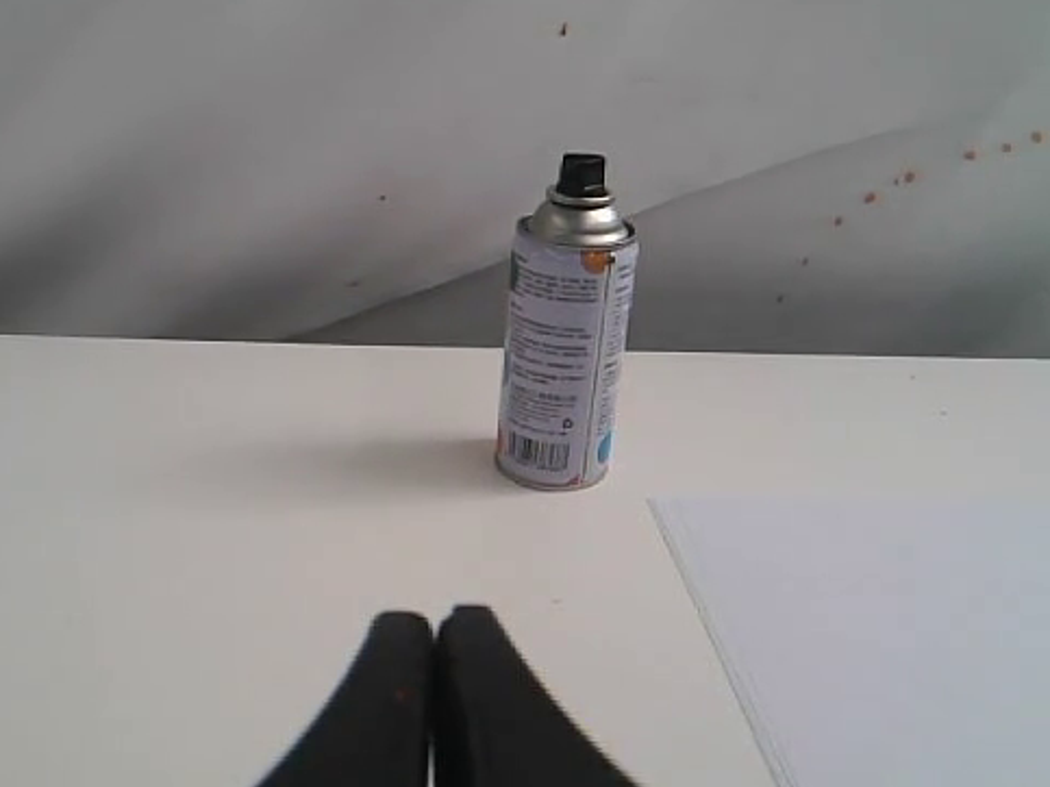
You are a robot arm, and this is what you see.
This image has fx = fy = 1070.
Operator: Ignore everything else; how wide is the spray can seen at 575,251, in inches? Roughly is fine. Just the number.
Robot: 2
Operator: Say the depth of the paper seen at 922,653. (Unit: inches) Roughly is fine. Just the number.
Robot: 18
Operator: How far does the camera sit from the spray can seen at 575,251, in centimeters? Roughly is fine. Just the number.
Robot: 48
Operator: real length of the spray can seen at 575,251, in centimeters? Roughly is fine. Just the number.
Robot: 16
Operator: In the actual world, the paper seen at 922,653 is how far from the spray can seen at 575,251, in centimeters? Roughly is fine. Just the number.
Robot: 23
